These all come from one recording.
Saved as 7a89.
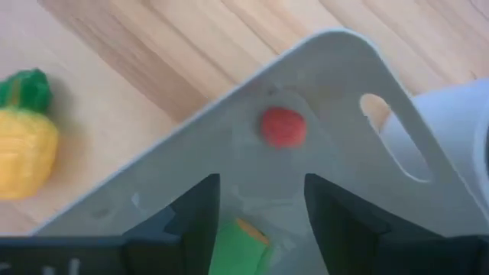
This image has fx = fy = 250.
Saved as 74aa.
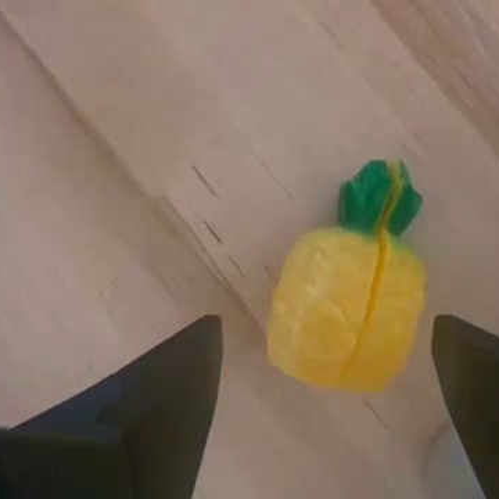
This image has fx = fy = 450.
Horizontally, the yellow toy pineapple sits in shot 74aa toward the right.
